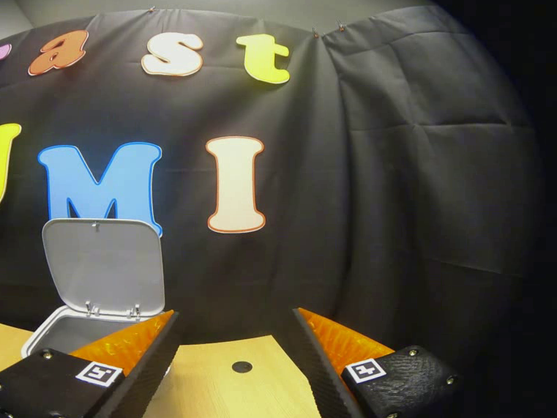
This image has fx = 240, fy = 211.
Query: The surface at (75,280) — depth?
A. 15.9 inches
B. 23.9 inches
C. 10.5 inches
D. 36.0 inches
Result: C
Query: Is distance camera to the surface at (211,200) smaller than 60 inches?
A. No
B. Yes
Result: B
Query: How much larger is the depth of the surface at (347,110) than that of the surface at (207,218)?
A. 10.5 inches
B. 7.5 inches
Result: B
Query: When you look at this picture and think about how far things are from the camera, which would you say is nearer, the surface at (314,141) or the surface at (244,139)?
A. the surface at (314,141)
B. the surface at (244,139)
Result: B
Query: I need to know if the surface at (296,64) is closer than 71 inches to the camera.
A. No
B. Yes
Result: B
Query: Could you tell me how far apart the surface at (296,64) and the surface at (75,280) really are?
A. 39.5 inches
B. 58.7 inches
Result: A
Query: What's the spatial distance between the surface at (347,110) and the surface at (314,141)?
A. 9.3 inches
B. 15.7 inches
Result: A
